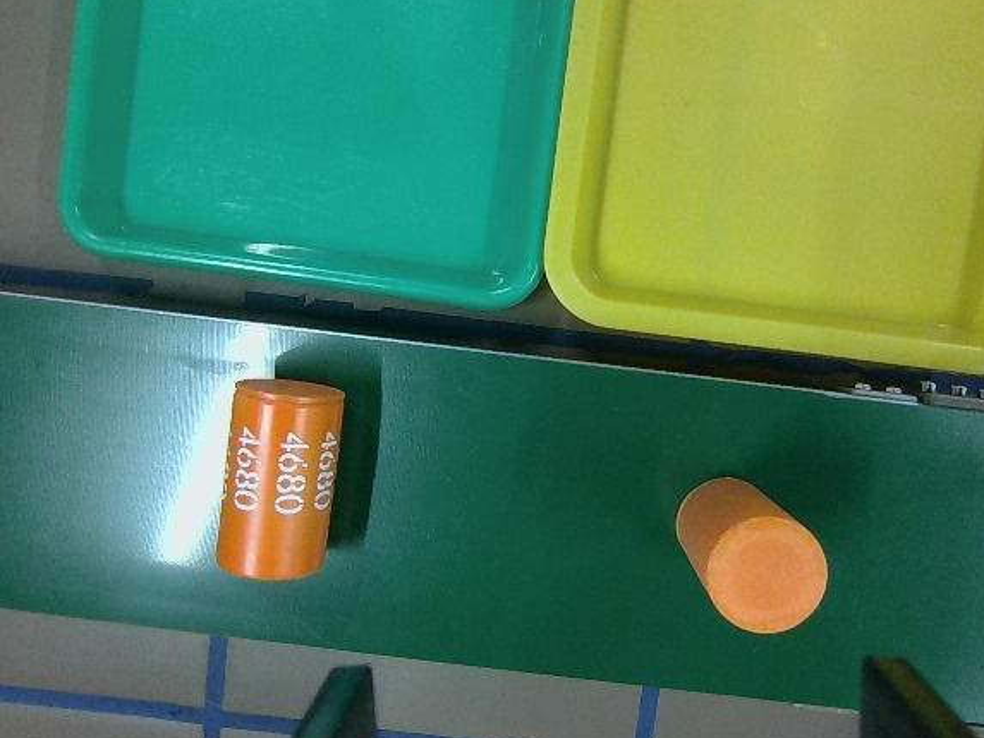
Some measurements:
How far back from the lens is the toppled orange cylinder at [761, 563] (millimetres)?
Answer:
I'd estimate 305 millimetres.
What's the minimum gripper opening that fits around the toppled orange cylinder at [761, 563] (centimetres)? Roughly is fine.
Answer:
Somewhere near 4 centimetres.
